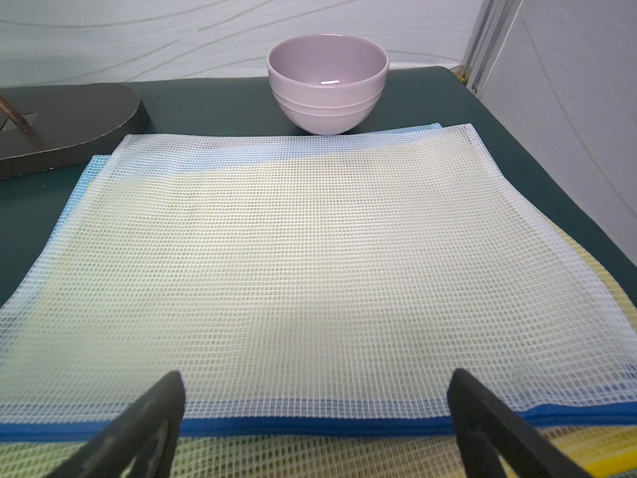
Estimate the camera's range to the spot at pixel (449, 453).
Somewhere near 132mm.
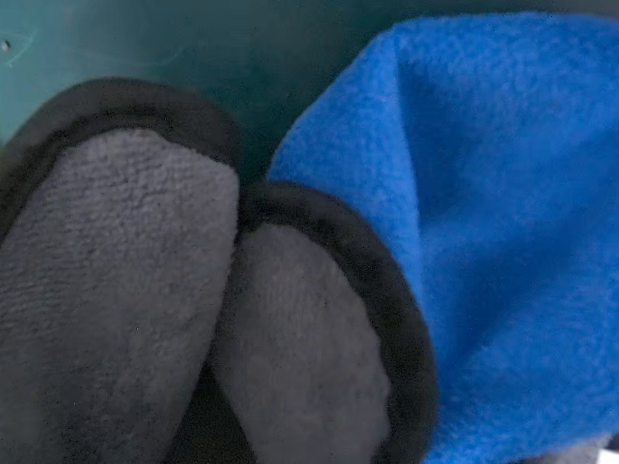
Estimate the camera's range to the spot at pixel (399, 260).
Somewhere near 79mm.
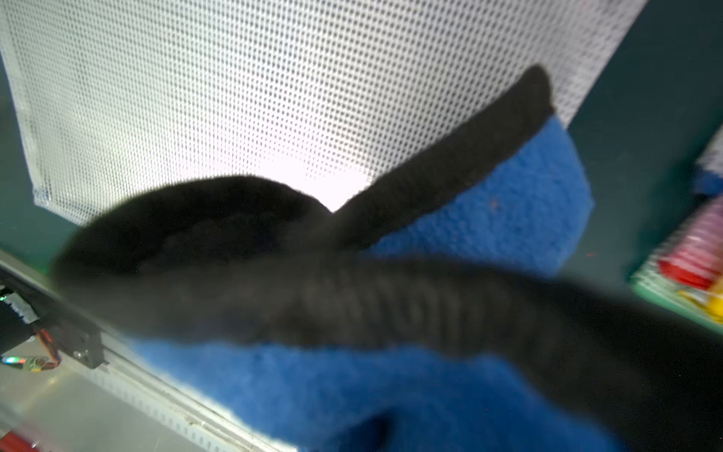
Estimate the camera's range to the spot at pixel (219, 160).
Somewhere near 166mm.
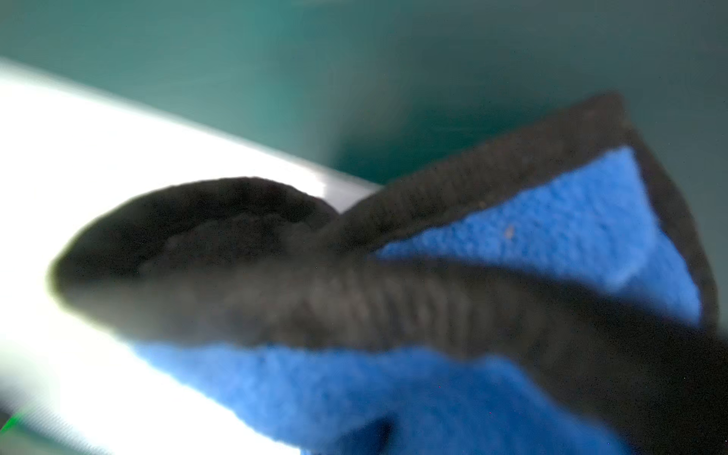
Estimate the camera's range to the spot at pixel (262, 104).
Somewhere near 93mm.
